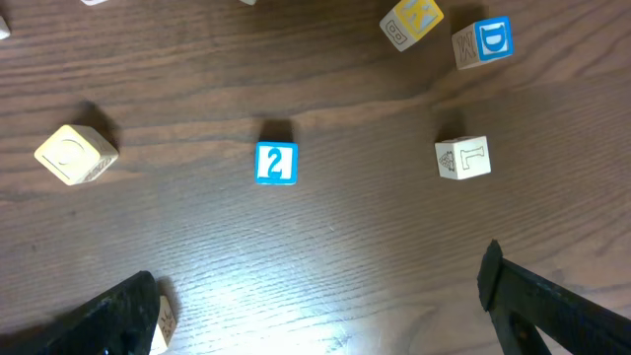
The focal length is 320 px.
the yellow block located at <76, 154> distance from lens = 8.2 in
the spot at <243, 202> observed depth = 10.2 in
the spot at <629, 261> observed depth = 12.8 in
measured depth of the spot at <496, 144> = 11.4 in
the spot at <442, 111> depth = 10.9 in
depth of the spot at <225, 162> = 10.0 in
